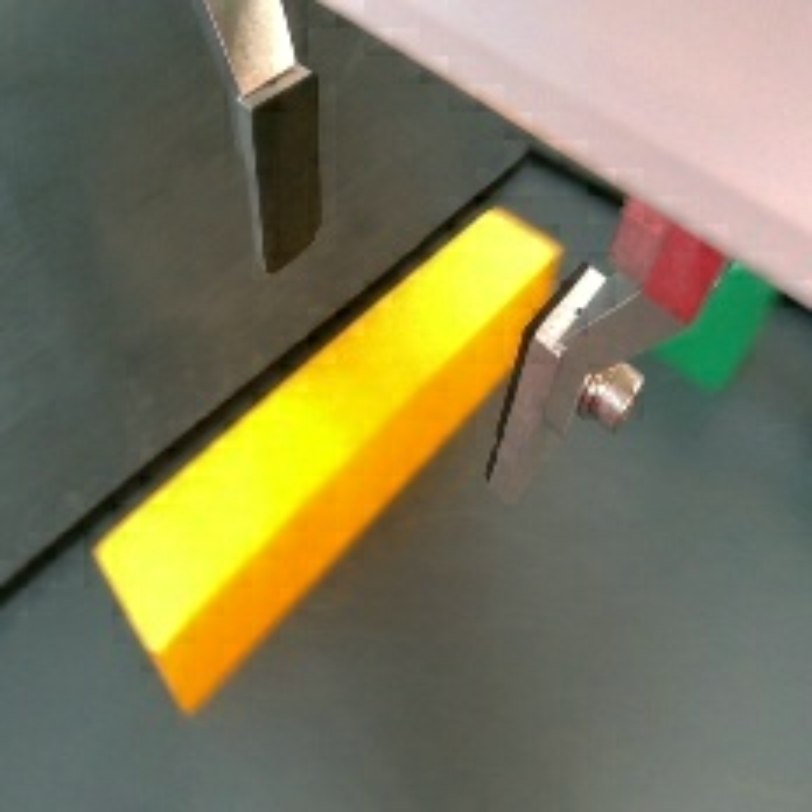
the yellow bar overall length: 20 cm
